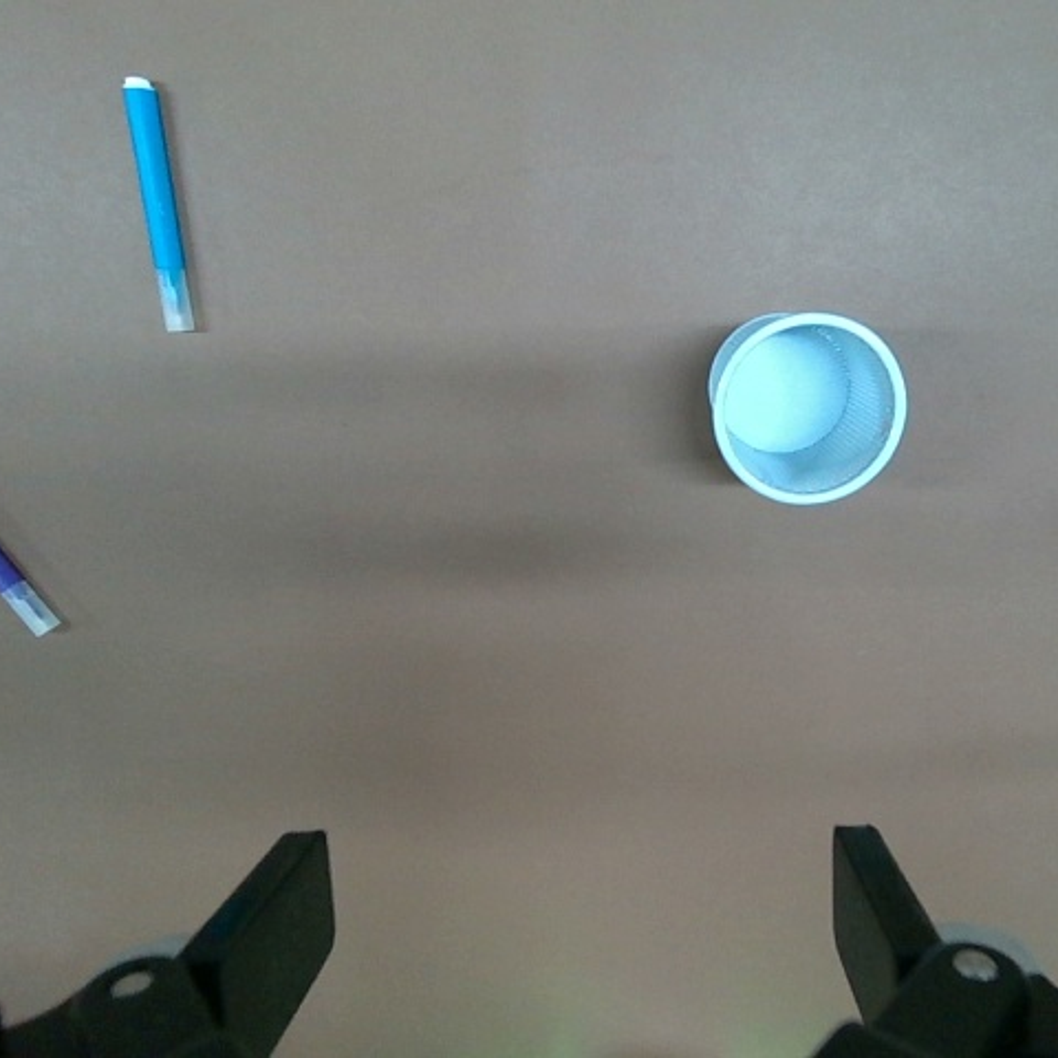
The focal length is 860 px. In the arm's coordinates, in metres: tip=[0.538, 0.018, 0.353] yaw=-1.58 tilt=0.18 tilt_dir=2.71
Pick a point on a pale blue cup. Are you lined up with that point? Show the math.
Pale blue cup: at (807, 397)
Spot straight below the gripper: (658, 468)
Offset right in the image ≈ 0.086 m
Offset up in the image ≈ 0.042 m
Image right, in the arm's axes = (cos(yaw), sin(yaw)) = (cos(-1.58), sin(-1.58)) = (-0.009, -1.000)
Image up, in the arm's axes = (-sin(yaw), cos(yaw)) = (1.000, -0.009)
Move = offset right × image right + offset up × image up = 0.086 × (-0.009, -1.000) + 0.042 × (1.000, -0.009) = (0.041, -0.086) m
Target = tip + move = (0.538, 0.018) + (0.041, -0.086) = (0.579, -0.068) m
Length of the move = √(0.041² + (-0.086)²) = 0.095 m
Lined up (within 0.02 m)? 0.095 ≥ 0.02, so no
